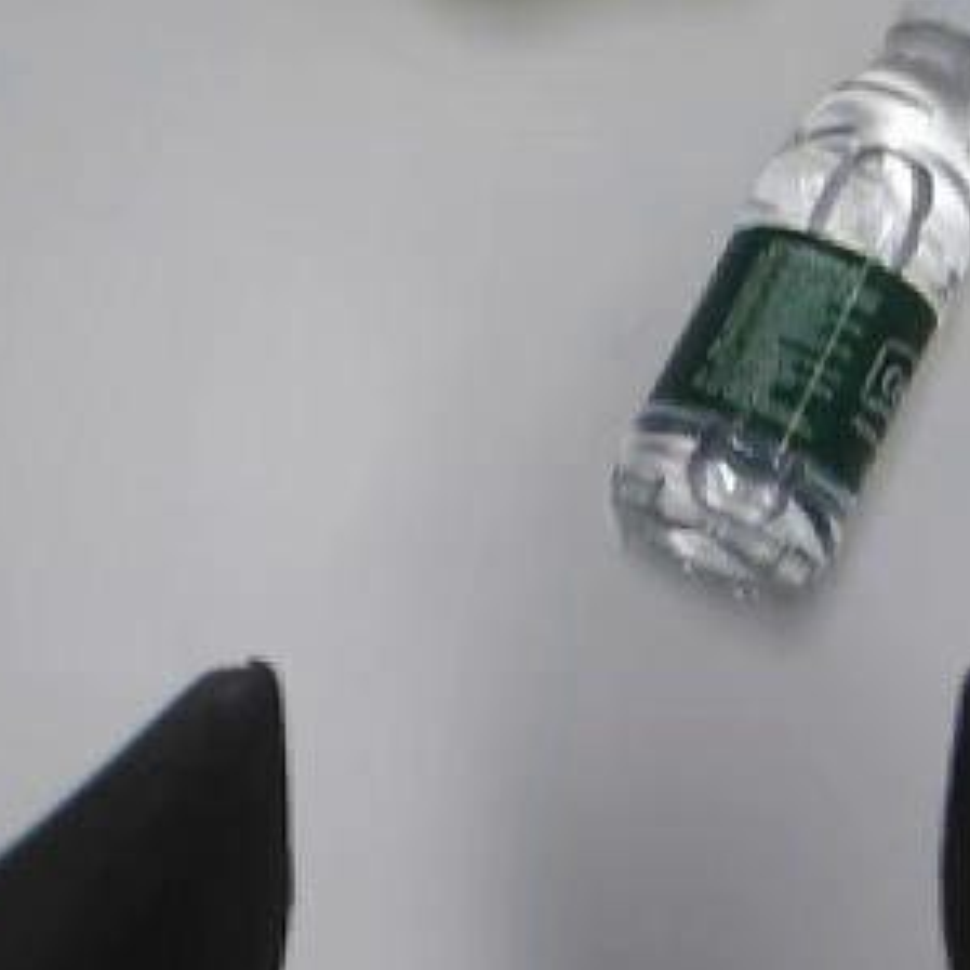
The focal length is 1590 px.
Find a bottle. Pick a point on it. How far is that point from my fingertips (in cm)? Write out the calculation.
Where the fingertips would meet: pixel (615, 823), depth ≈ 12.0 cm
Bottle: pixel (760, 426), depth ≈ 37.6 cm
Ahead = object depth - fingertip depth = 37.6 - 12.0 = 25.6 cm
Right of the fingertips ≈ 4.0 cm
Down from the fingertips ≈ -1.8 cm
Distance = √(ahead² + right² + down²) = √(25.6² + 4.0² + (-1.8)²) = 26.0 cm
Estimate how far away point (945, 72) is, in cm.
42.8
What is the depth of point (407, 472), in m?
0.424
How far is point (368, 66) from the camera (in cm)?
45.5
